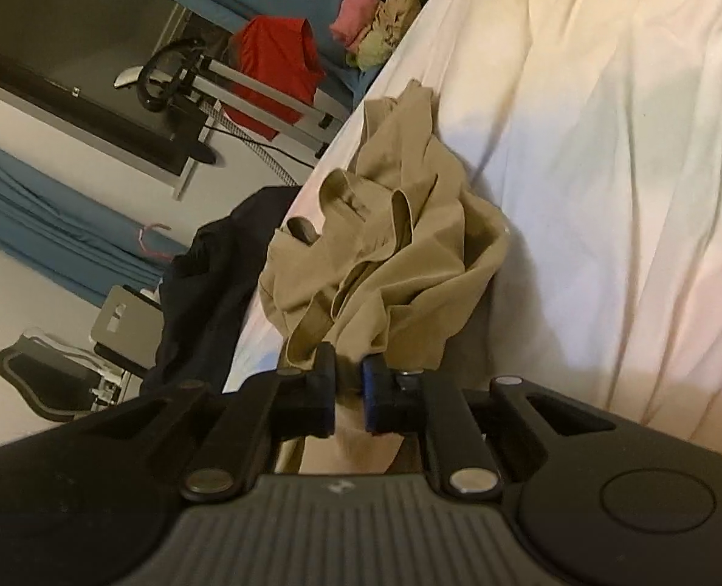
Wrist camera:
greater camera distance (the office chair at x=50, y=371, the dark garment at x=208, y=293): the office chair
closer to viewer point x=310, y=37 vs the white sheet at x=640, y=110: the white sheet at x=640, y=110
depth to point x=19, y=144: 149 centimeters
